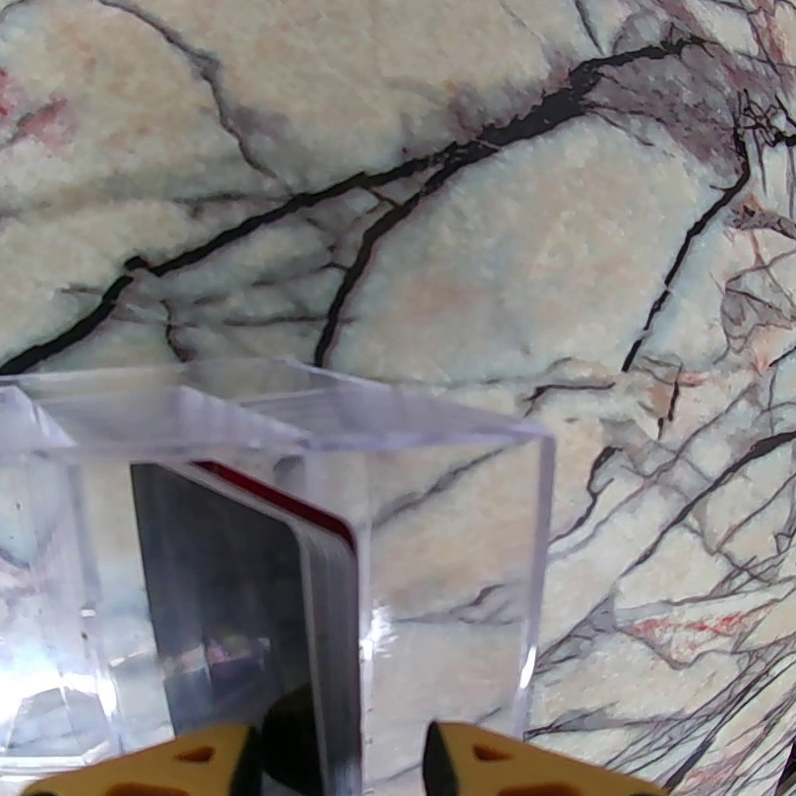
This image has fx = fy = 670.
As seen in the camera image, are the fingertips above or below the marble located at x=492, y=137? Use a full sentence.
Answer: In the camera image, the fingertips are below the marble located at x=492, y=137.
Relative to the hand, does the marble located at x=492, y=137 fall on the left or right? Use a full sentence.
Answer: To grasp the marble located at x=492, y=137, the jaws have to slide right.
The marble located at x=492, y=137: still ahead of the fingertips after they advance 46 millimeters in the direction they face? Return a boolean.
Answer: True
